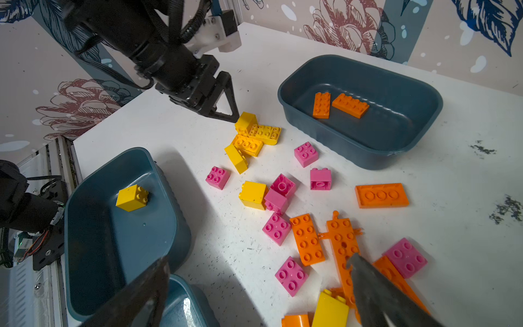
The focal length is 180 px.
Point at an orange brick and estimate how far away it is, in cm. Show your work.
Location: (308, 240)
Opposite edges: (296, 243), (317, 236)
Apparent size = sqrt((317 - 296)**2 + (243 - 236)**2) = 22 px
True size ~ 3.2 cm
Depth = focal length * true size / apparent size = 180 * 3.2 / 22 = 26.2 cm
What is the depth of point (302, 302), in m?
0.238
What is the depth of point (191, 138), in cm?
44.3
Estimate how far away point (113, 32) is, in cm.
17.9
